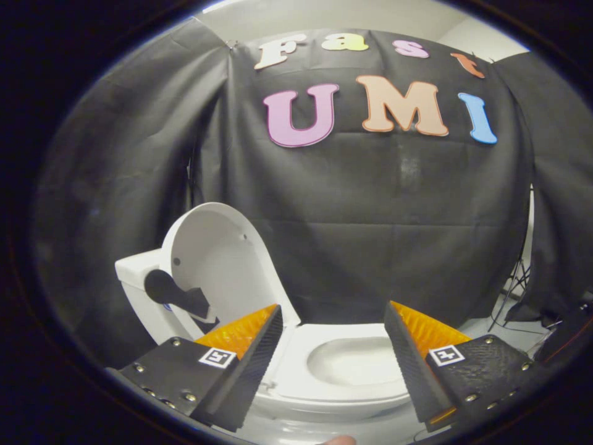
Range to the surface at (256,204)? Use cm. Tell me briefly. 79 centimetres from the camera.
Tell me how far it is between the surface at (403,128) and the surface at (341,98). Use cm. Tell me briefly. About 27 centimetres, straight-line.
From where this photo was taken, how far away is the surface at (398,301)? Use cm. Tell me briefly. Close to 65 centimetres.
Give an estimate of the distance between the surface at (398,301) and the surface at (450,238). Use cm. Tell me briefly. It's about 34 centimetres.
